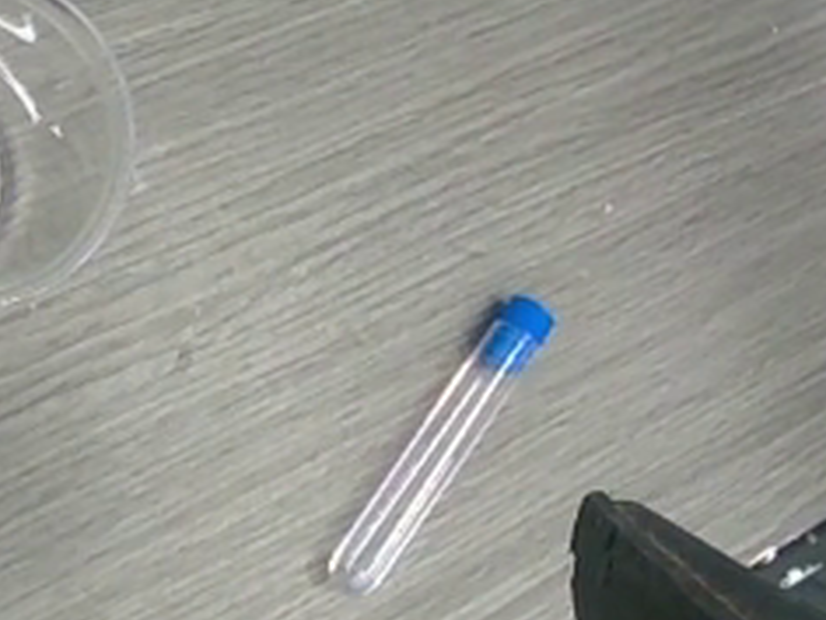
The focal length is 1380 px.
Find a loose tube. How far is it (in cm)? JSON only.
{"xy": [435, 446], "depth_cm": 33.2}
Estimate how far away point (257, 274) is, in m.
0.316
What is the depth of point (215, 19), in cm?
31.1
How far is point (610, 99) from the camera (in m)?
0.355
